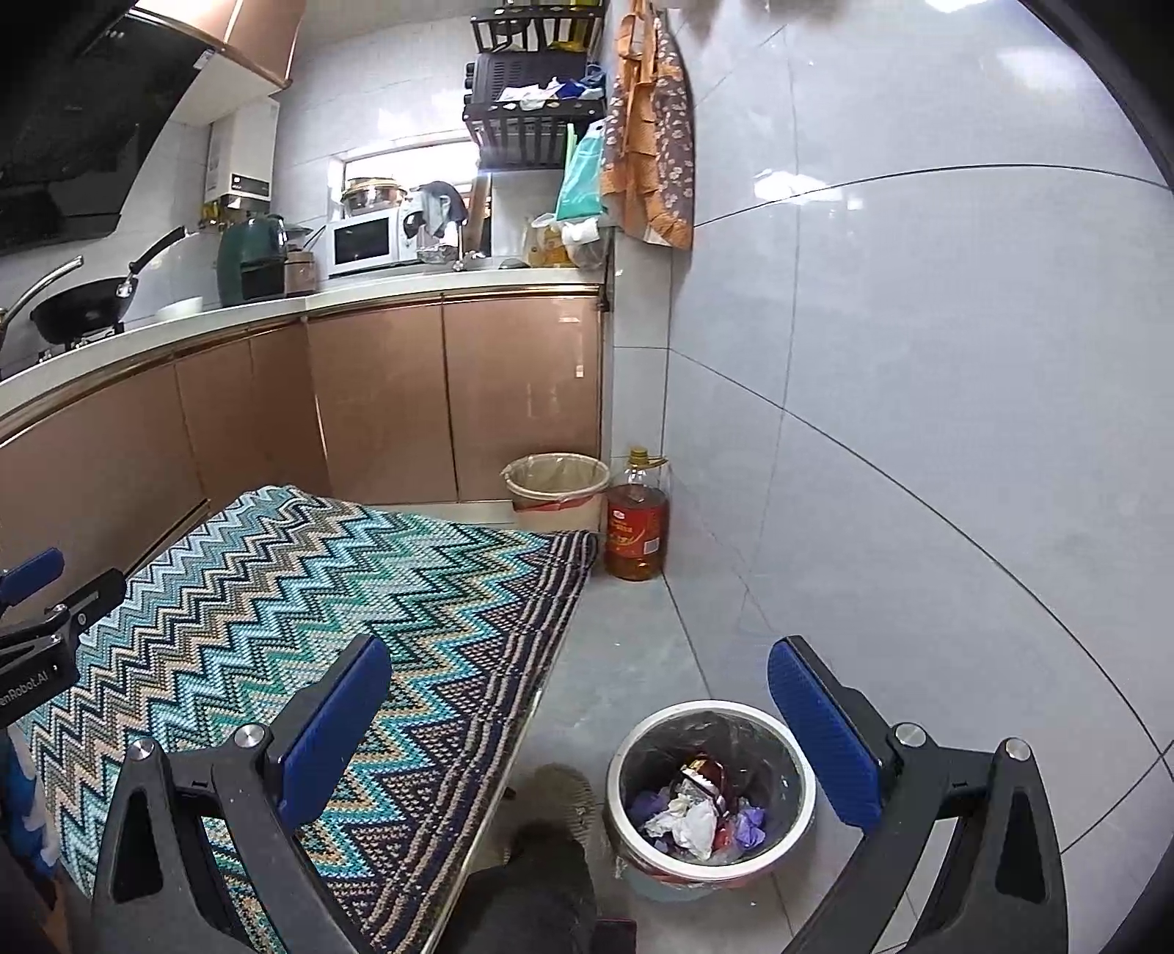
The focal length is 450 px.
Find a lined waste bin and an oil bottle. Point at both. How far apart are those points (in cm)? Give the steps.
Lined waste bin: pixel (768, 770), depth ≈ 48.7 cm
Oil bottle: pixel (637, 498), depth ≈ 114.3 cm
Offset across the image ≈ 38.7 cm
Depth offset = 114.3 − 48.7 = 65.6 cm
Distance = √(offset across the image² + depth offset²) = √(38.7² + 65.6²) = 76.2 cm
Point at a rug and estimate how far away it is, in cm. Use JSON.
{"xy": [246, 610], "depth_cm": 37.4}
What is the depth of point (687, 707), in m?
0.533
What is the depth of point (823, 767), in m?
0.074
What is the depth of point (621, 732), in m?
0.795
